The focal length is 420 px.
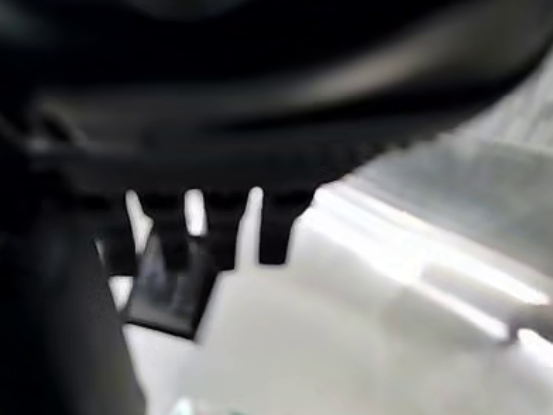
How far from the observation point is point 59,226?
0.064 m

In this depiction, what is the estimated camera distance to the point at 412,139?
72 millimetres

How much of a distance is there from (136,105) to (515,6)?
0.046 metres

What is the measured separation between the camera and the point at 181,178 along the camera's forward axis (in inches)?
2.84

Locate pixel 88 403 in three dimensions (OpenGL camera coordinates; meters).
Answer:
(-0.034, -0.036, -0.071)

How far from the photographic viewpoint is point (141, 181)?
71mm

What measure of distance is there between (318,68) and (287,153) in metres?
0.014

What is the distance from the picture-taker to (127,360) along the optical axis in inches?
3.30

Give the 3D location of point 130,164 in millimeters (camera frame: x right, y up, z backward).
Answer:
(-23, 7, -67)

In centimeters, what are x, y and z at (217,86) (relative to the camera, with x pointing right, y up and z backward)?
(-0.8, 1.6, -5.9)

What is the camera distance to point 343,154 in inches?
2.80

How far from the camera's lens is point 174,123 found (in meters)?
0.062

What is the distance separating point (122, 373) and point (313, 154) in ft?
0.187

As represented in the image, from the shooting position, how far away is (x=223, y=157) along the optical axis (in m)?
0.068

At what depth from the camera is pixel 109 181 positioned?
69 mm

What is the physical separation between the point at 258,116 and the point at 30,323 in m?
0.046
